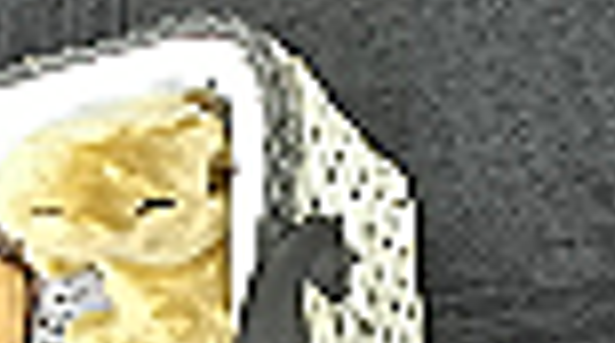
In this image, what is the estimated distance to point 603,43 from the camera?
0.360 meters

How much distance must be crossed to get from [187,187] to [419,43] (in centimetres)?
21.8

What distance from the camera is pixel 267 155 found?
0.214 meters

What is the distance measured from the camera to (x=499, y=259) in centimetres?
34.6

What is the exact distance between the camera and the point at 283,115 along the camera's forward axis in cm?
22.3

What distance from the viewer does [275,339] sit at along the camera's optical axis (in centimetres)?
15.7

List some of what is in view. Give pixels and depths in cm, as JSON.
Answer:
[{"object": "tan plush toy", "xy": [123, 227], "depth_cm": 20.4}]

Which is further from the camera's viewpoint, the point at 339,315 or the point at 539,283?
the point at 539,283

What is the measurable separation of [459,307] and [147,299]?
0.553 feet

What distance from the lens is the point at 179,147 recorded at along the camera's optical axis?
0.211 m

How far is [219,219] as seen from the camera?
0.228 metres

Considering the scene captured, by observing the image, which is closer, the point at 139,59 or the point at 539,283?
the point at 139,59

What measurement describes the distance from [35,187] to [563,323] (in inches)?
9.66

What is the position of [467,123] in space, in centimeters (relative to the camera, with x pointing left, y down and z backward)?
(-8.1, -2.4, -37.2)

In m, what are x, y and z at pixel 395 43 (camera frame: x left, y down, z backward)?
(-0.047, -0.069, -0.399)

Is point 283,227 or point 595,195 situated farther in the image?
point 595,195

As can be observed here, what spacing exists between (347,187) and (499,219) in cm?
11.0

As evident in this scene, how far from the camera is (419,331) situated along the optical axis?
0.336m
